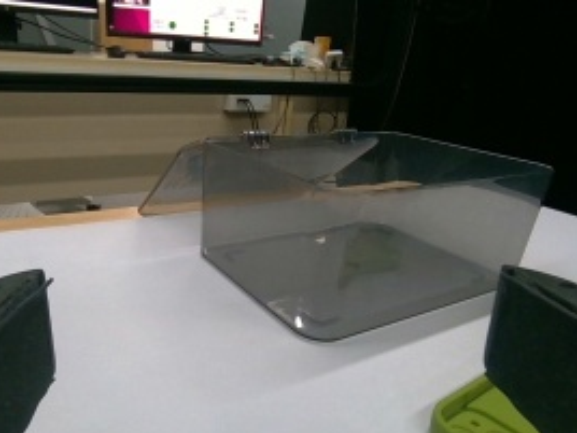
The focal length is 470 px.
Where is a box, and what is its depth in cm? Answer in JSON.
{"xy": [367, 225], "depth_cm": 26.5}
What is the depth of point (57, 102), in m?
1.368
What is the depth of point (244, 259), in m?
0.339
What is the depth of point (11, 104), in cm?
131.4
